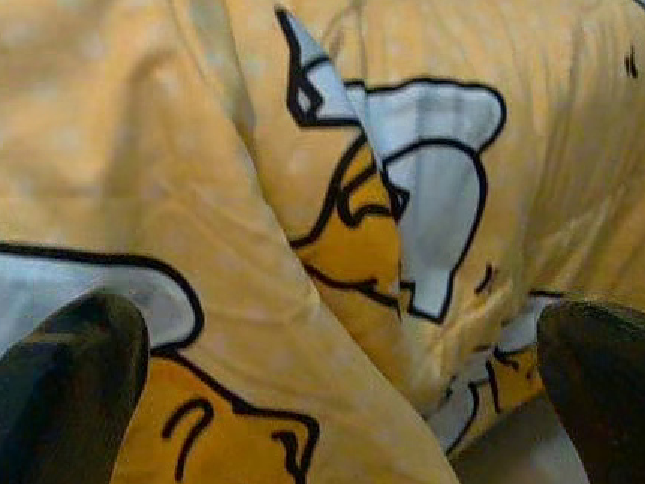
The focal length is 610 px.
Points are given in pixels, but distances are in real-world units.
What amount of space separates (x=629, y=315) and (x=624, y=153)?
1.638 feet

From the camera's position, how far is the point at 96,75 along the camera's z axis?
0.27 m

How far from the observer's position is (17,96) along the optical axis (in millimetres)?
263

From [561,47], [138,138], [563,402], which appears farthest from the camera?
[561,47]

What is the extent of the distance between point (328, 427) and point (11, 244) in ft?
0.58

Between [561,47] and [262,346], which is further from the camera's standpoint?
[561,47]

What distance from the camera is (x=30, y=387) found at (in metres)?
0.07

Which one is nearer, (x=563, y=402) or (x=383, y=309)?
(x=563, y=402)

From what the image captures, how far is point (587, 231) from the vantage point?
0.55 meters

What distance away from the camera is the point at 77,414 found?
0.236 ft

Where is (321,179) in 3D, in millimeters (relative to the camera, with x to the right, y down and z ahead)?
(-1, -30, 296)

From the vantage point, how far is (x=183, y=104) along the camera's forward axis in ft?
0.87

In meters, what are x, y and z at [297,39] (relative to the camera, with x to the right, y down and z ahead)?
(-0.013, -0.102, 0.311)

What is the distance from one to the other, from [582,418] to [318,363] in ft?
0.69

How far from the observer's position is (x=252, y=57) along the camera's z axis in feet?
0.97

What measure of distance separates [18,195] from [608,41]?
43.8 cm

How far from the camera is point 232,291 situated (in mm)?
282

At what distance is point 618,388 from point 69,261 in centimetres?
23.6

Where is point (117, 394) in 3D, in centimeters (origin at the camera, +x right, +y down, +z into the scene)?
(-3.1, 2.3, 9.0)

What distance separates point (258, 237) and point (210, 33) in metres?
0.10

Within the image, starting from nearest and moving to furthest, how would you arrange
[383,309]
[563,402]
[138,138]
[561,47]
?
[563,402] < [138,138] < [383,309] < [561,47]

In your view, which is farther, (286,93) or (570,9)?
(570,9)

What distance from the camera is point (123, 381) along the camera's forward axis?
9.3cm
